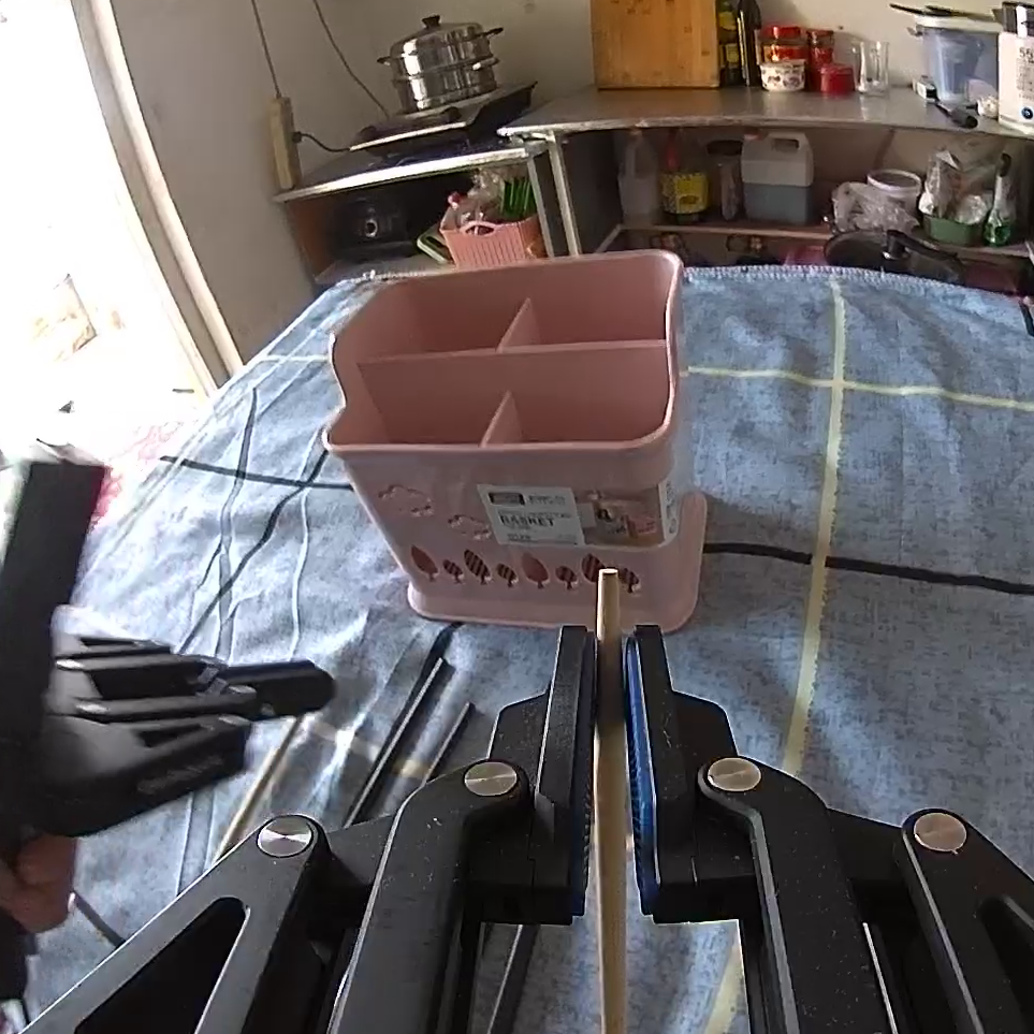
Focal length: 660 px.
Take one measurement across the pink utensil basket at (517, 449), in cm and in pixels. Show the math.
Real size ≈ 17.1 cm
Opposite edges: (496, 267), (529, 626)
Apparent size = √((529 − 496)² + (626 − 267)²) = 361 px
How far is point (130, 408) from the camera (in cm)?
223.0
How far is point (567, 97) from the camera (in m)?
1.377
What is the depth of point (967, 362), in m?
0.409
